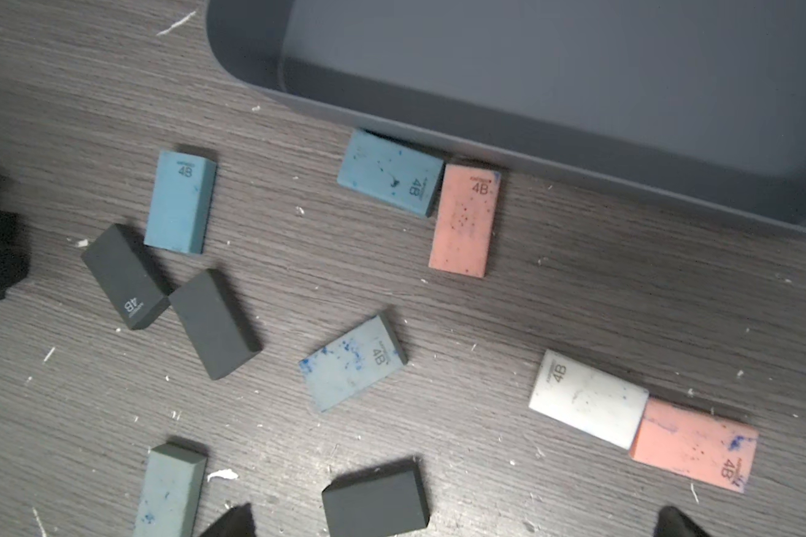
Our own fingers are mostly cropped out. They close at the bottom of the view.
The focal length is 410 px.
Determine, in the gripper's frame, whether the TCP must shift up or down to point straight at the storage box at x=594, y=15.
up

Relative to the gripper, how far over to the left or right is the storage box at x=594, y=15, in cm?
5.5 cm to the right

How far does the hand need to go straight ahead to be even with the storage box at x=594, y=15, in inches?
6.0 in

